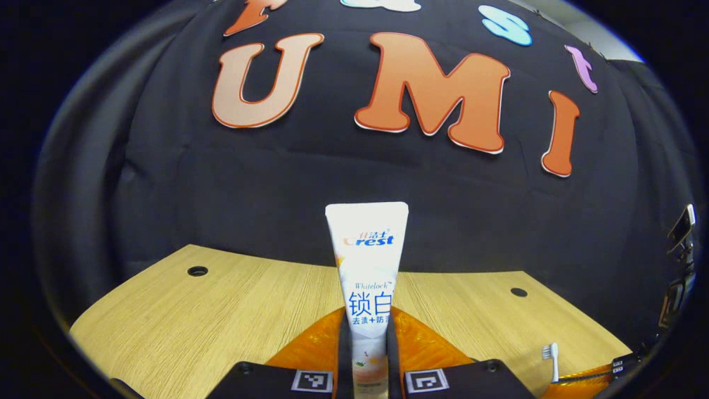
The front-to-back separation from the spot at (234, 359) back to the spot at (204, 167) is 34 cm.
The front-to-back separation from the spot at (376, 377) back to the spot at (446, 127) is 39 cm.
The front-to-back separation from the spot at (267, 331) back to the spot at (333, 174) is 25 cm.
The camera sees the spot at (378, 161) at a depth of 53 cm.
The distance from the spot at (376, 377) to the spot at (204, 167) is 67 cm.
